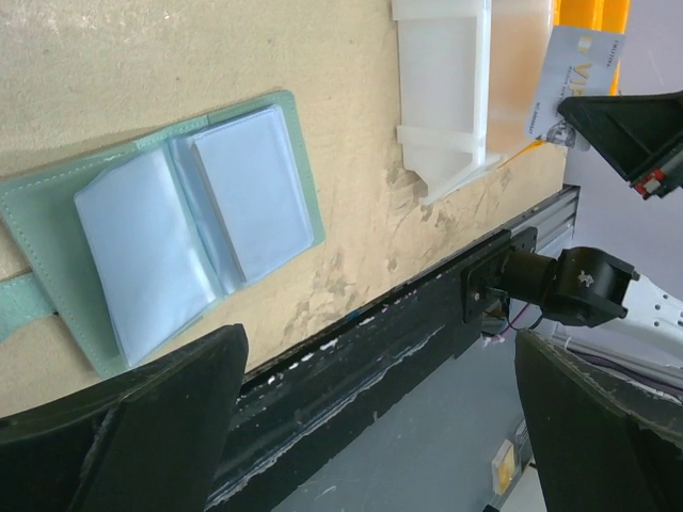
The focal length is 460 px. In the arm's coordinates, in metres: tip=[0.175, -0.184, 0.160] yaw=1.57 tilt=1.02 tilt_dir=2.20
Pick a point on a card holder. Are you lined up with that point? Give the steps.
Card holder: pixel (35, 196)
Where the gripper would land if lowered straight down: (157, 251)
Error right in the image ≈ -0.043 m
Error up in the image ≈ 0.034 m
Image right, in the arm's axes = (cos(yaw), sin(yaw)) = (cos(1.57), sin(1.57)) = (0.001, 1.000)
Image up, in the arm's axes = (-sin(yaw), cos(yaw)) = (-1.000, 0.001)
Move = error right · image right + error up · image up = -0.043 · (0.001, 1.000) + 0.034 · (-1.000, 0.001) = (-0.034, -0.043) m
New position = tip + move = (0.175, -0.184) + (-0.034, -0.043) = (0.141, -0.227) m
Distance to move = √((-0.034)² + (-0.043)²) = 0.055 m
Lined up (within 0.02 m)? 0.055 ≥ 0.02, so no
